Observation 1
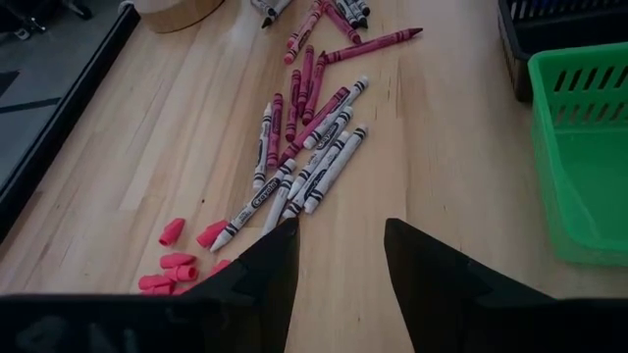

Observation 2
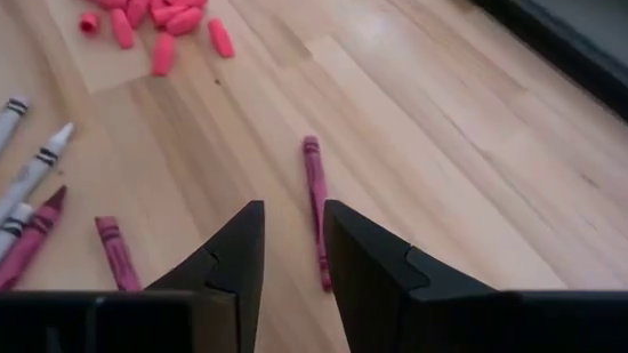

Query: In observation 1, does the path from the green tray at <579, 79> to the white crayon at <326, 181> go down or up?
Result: down
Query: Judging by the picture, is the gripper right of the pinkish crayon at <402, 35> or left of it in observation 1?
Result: left
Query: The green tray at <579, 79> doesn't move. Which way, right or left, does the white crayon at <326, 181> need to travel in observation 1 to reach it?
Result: right
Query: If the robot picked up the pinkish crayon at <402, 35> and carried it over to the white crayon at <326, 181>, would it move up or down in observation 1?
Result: down
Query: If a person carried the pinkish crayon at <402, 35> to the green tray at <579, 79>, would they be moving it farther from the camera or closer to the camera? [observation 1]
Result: closer
